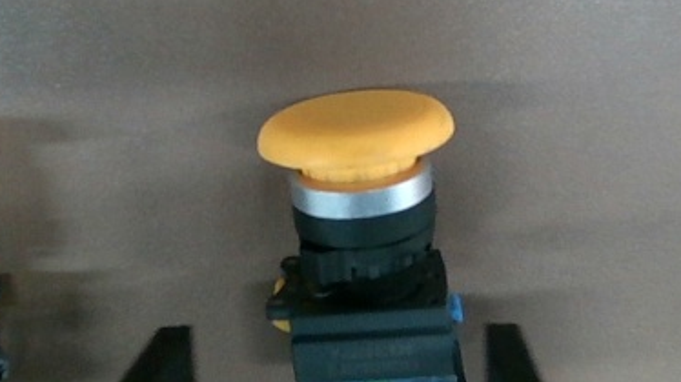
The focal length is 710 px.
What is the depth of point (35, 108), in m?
0.16
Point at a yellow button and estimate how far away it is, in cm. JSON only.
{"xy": [366, 135], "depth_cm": 13.7}
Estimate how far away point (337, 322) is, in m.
0.14
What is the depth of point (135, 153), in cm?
16.2
